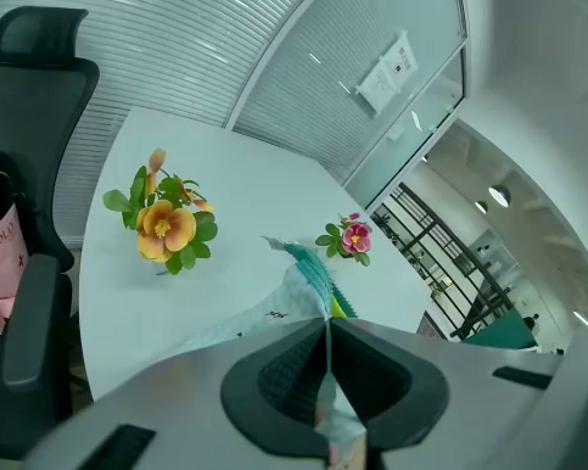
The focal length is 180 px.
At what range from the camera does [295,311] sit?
121mm

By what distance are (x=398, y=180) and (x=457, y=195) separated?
2024mm

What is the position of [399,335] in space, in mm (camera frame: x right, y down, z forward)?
(49, 49, 73)

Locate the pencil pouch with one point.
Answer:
[284,305]

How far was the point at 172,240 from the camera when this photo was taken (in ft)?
0.525

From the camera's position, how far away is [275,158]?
76.3cm

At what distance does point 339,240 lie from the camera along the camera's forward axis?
35.0 centimetres

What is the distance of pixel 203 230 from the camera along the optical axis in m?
0.200

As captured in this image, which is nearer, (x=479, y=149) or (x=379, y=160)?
(x=379, y=160)

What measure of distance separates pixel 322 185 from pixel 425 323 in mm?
2396

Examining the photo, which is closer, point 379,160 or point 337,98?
point 337,98

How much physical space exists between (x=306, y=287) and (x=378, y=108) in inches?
53.36

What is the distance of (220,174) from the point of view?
47.2 centimetres

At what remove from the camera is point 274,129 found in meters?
0.853

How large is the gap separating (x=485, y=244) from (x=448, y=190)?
1330mm

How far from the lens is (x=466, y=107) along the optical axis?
135.7cm

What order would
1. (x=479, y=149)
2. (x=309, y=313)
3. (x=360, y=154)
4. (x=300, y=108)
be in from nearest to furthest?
1. (x=309, y=313)
2. (x=300, y=108)
3. (x=360, y=154)
4. (x=479, y=149)

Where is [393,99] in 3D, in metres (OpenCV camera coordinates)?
(0.668, -0.966, 0.987)
